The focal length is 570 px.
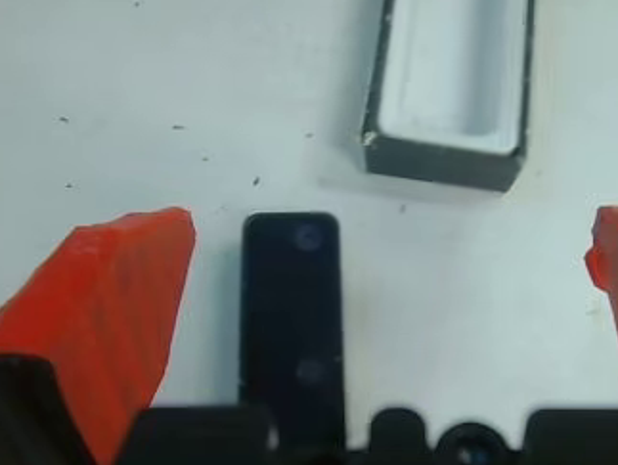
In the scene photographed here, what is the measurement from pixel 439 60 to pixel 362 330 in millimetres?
99

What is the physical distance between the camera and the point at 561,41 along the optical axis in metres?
0.204

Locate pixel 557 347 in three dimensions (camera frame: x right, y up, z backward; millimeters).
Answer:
(75, -35, -163)

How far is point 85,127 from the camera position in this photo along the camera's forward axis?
7.71 inches

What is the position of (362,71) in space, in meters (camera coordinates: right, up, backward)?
(0.019, 0.055, -0.202)

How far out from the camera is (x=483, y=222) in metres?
0.179

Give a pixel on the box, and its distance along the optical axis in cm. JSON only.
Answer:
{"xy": [385, 27], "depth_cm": 18.4}

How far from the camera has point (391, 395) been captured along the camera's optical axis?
160 millimetres

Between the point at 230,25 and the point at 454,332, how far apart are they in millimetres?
130

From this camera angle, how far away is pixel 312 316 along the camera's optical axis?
0.154m

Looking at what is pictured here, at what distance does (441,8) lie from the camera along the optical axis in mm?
208

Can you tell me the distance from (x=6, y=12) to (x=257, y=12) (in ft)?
0.272

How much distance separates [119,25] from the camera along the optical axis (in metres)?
0.210

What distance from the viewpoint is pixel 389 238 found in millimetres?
178

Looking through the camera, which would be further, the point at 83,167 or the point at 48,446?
the point at 83,167

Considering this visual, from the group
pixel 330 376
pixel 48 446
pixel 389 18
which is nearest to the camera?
pixel 48 446

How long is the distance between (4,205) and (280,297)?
9.1 cm

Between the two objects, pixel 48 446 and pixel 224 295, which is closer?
pixel 48 446
